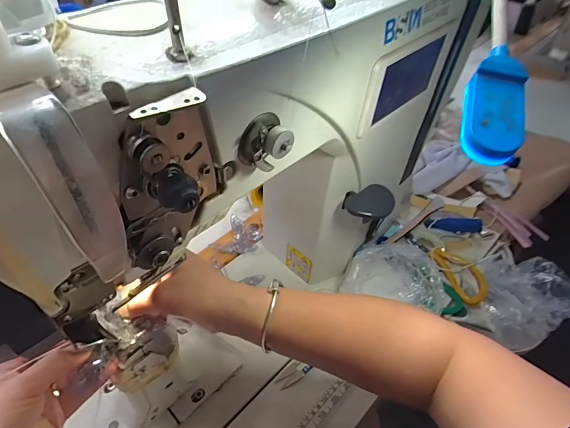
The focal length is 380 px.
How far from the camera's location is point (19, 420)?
0.259 m

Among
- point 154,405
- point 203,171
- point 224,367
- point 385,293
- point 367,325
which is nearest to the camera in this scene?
point 203,171

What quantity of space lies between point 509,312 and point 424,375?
346 millimetres

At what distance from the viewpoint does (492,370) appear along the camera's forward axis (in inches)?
11.28

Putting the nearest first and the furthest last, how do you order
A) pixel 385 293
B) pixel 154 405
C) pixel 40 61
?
pixel 40 61, pixel 154 405, pixel 385 293

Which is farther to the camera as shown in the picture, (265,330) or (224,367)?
(224,367)

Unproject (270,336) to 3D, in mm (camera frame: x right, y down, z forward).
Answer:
(-13, 105, 324)

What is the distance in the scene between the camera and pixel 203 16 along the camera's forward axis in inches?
9.24

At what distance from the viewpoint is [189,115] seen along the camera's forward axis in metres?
0.211

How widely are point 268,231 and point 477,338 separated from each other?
0.343m

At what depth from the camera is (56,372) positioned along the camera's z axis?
289 millimetres

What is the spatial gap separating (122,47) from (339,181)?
280mm

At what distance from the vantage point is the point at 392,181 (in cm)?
56.3

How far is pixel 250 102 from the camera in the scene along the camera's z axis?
242mm

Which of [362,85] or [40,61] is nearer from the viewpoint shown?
[40,61]

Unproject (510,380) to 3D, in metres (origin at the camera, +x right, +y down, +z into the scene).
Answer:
(0.166, 0.122, 0.276)

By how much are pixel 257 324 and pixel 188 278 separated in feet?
0.234

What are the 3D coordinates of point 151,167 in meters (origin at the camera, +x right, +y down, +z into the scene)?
(-0.068, -0.024, 0.191)

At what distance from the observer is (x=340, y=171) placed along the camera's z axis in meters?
0.418

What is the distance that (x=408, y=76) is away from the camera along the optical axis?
366 millimetres

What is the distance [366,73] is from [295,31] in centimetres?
8.9

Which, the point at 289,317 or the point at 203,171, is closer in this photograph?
the point at 203,171

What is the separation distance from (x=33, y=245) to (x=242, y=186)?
138mm
